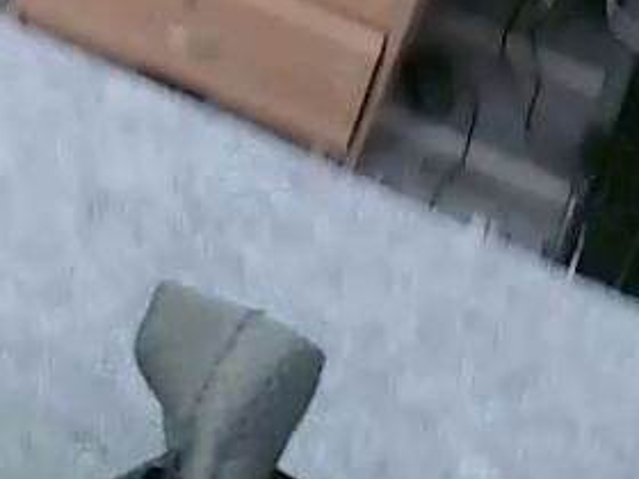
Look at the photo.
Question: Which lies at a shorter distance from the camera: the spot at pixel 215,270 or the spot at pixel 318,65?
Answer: The spot at pixel 215,270.

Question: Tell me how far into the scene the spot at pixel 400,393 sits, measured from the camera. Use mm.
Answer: 409 millimeters.

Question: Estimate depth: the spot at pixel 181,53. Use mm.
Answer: 1273 millimeters.

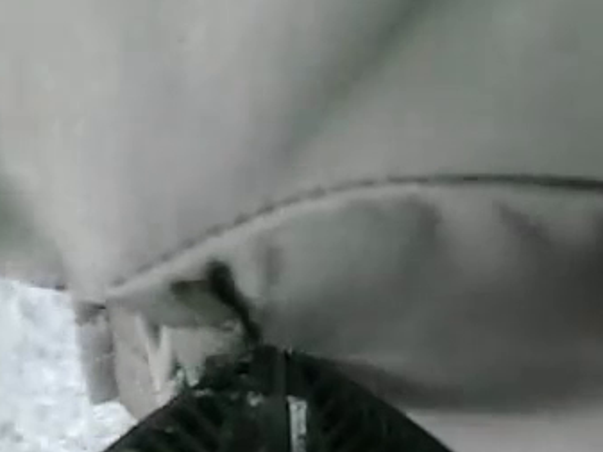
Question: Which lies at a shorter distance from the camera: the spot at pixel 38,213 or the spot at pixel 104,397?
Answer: The spot at pixel 38,213.

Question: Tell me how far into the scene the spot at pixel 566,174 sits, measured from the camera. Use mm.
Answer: 98 millimeters.

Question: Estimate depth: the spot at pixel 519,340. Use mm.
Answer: 114 millimeters.

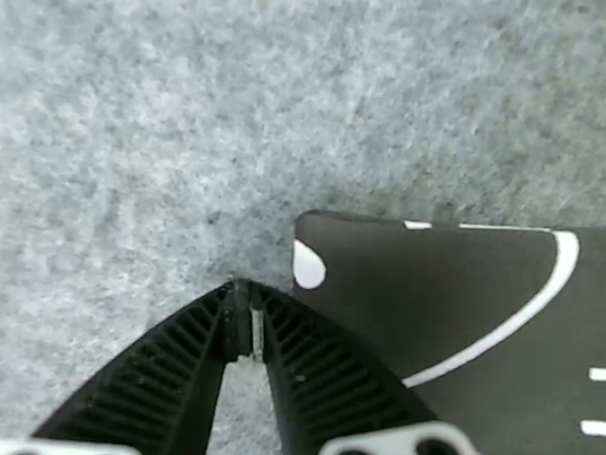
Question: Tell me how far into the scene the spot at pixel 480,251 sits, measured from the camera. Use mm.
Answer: 113 millimeters.

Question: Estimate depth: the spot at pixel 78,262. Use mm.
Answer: 111 millimeters.

